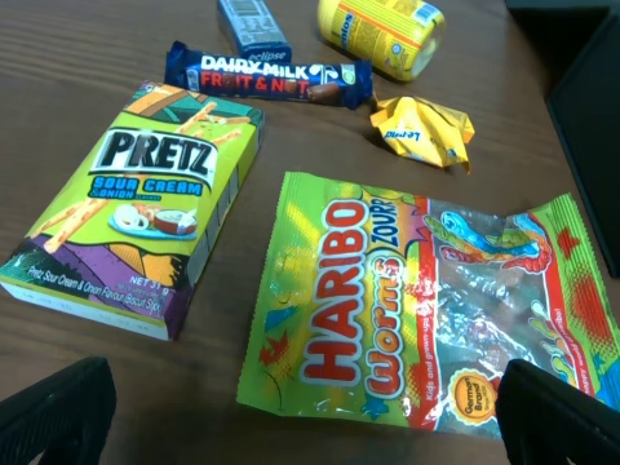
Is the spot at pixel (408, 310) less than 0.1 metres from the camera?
no
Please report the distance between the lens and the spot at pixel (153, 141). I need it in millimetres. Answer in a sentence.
From the viewpoint of this photo, the spot at pixel (153, 141) is 229 millimetres away.
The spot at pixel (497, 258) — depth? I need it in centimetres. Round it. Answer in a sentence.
The estimated depth of the spot at pixel (497, 258) from the camera is 23 centimetres.
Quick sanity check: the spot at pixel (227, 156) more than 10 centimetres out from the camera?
yes
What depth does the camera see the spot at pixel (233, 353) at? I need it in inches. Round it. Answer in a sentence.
Looking through the camera, the spot at pixel (233, 353) is about 8 inches away.
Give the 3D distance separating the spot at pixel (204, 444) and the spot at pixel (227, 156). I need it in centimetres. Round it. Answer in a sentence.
Going straight from the spot at pixel (204, 444) to the spot at pixel (227, 156) covers 14 centimetres.
